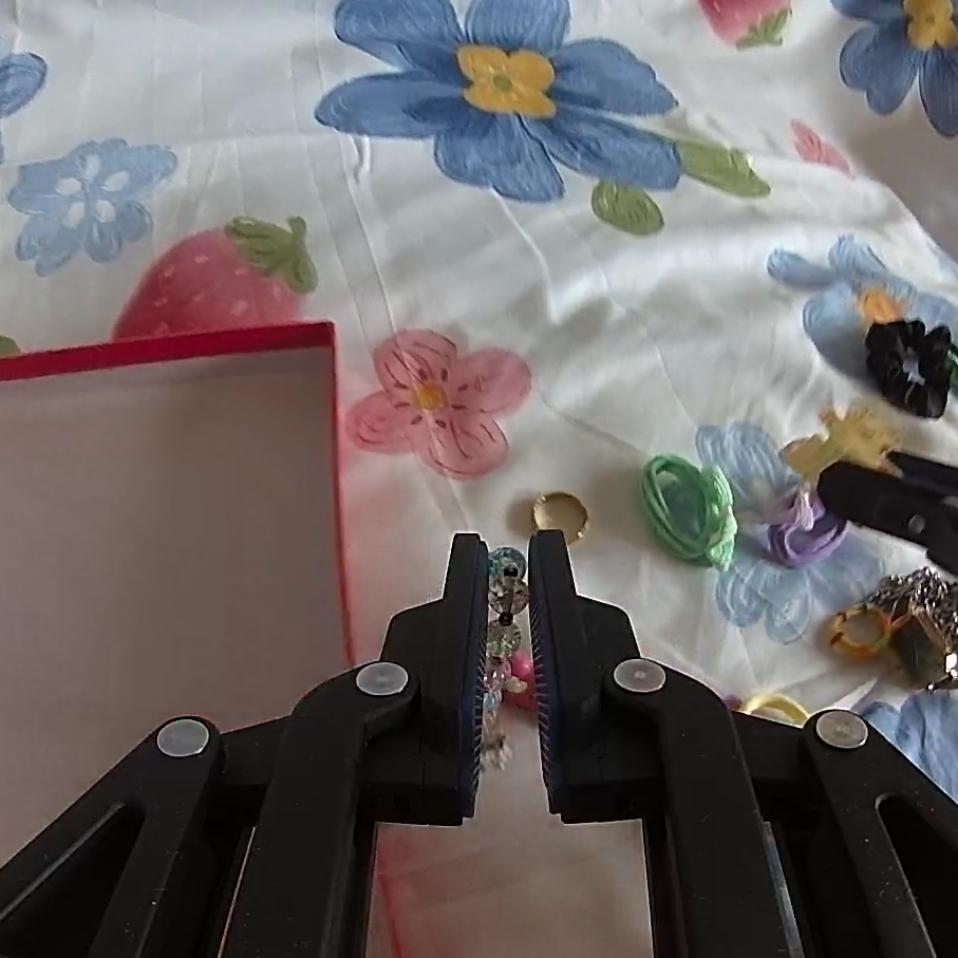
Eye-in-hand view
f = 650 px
**Question:** How wide is the green braided clip at x=687, y=504 where the fingers would close on it? [centimeters]
**Answer:** approximately 4.0 cm

**Question:** Report the depth value at the green braided clip at x=687, y=504. [centimeters]
**Answer:** approximately 26.1 cm

**Question:** From the camera, how far is the black scrunchie at x=898, y=346? [centimeters]
**Answer:** approximately 32.8 cm

